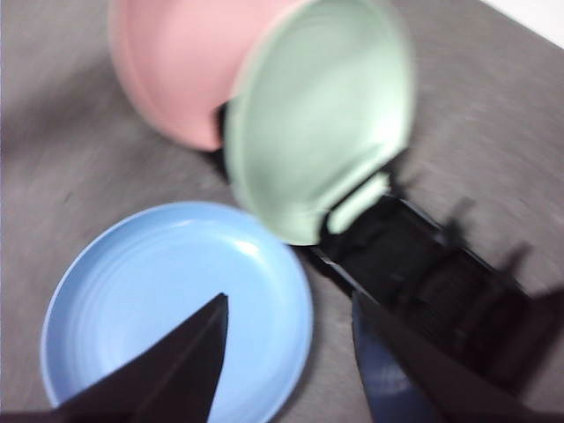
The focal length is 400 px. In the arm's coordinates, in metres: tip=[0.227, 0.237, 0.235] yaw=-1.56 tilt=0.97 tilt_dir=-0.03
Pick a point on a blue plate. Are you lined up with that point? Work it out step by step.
Blue plate: at (165, 260)
Going straight down, the gripper lands at: (269, 404)
Offset right in the image ≈ -0.094 m
Offset up in the image ≈ 0.111 m
Image right, in the arm's axes = (cos(yaw), sin(yaw)) = (cos(-1.56), sin(-1.56)) = (0.011, -1.000)
Image up, in the arm's axes = (-sin(yaw), cos(yaw)) = (1.000, 0.011)
Move = offset right × image right + offset up × image up = -0.094 × (0.011, -1.000) + 0.111 × (1.000, 0.011) = (0.110, 0.095) m
Goal = tip + move = (0.227, 0.237) + (0.110, 0.095) = (0.337, 0.332) m
Length of the move = √(0.110² + 0.095²) = 0.145 m
Lined up (within 0.02 m)? 0.145 ≥ 0.02, so no
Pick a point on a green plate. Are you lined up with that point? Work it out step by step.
Green plate: at (320, 115)
Going straight down, the gripper lands at: (269, 404)
Offset right in the image ≈ 0.033 m
Offset up in the image ≈ 0.216 m
Image right, in the arm's axes = (cos(yaw), sin(yaw)) = (cos(-1.56), sin(-1.56)) = (0.011, -1.000)
Image up, in the arm's axes = (-sin(yaw), cos(yaw)) = (1.000, 0.011)
Move = offset right × image right + offset up × image up = 0.033 × (0.011, -1.000) + 0.216 × (1.000, 0.011) = (0.216, -0.031) m
Goal = tip + move = (0.227, 0.237) + (0.216, -0.031) = (0.443, 0.206) m
Length of the move = √(0.216² + (-0.031)²) = 0.218 m
Lined up (within 0.02 m)? 0.218 ≥ 0.02, so no
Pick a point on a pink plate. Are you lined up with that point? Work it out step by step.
Pink plate: at (179, 50)
Going straight down, the gripper lands at: (269, 404)
Offset right in the image ≈ -0.091 m
Offset up in the image ≈ 0.263 m
Image right, in the arm's axes = (cos(yaw), sin(yaw)) = (cos(-1.56), sin(-1.56)) = (0.011, -1.000)
Image up, in the arm's axes = (-sin(yaw), cos(yaw)) = (1.000, 0.011)
Move = offset right × image right + offset up × image up = -0.091 × (0.011, -1.000) + 0.263 × (1.000, 0.011) = (0.262, 0.094) m
Goal = tip + move = (0.227, 0.237) + (0.262, 0.094) = (0.489, 0.331) m
Length of the move = √(0.262² + 0.094²) = 0.278 m
Lined up (within 0.02 m)? 0.278 ≥ 0.02, so no
